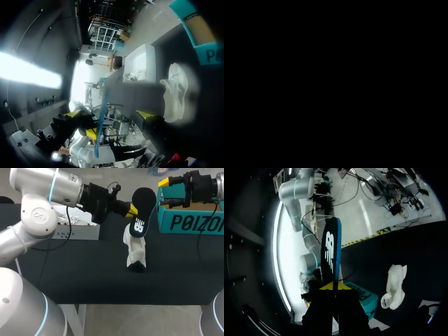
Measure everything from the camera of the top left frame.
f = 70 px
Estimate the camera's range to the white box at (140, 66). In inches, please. Roughly 25.4 inches.
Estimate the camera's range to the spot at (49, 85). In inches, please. Roughly 96.2 inches.
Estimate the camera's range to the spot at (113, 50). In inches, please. Roughly 186.3 inches.
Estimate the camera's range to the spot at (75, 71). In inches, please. Roughly 171.1 inches.
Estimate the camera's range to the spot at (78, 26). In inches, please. Roughly 107.1 inches.
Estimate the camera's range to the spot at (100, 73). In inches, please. Roughly 183.5 inches.
